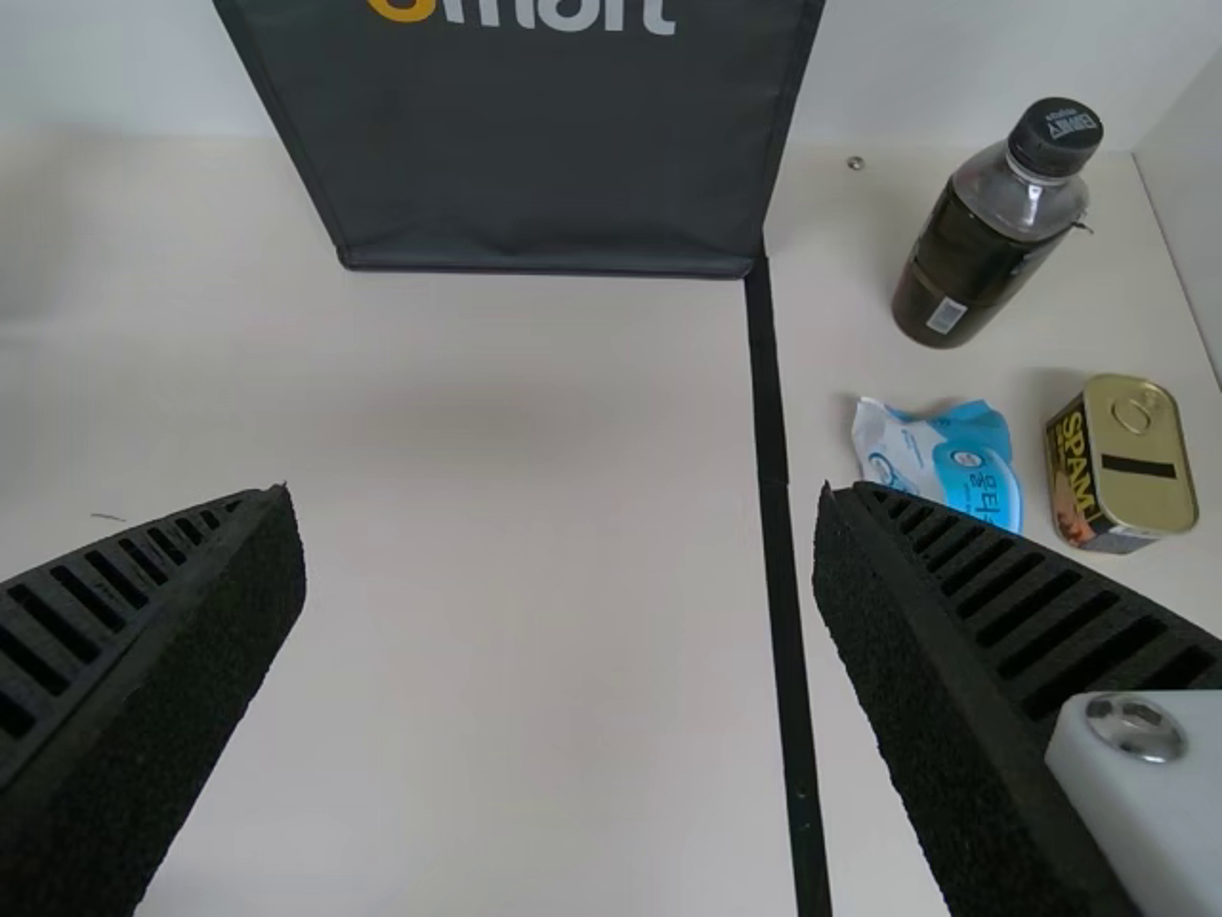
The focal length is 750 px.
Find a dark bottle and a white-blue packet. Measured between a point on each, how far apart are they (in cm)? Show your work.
Dark bottle: pixel (984, 230), depth: about 41.4 cm
White-blue packet: pixel (944, 459), depth: about 41.2 cm
Difference across the image: about 13.0 cm
Depth difference = 41.4 - 41.2 = 0.2 cm
Straight-line distance = sqrt(difference across the image^2 + depth difference^2) = sqrt(13.0^2 + 0.2^2) = 13.0 cm
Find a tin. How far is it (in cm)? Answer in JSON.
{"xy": [1121, 467], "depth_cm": 42.7}
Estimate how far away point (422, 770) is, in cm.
39.8
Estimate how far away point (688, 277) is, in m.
0.53
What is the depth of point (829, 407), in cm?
49.4
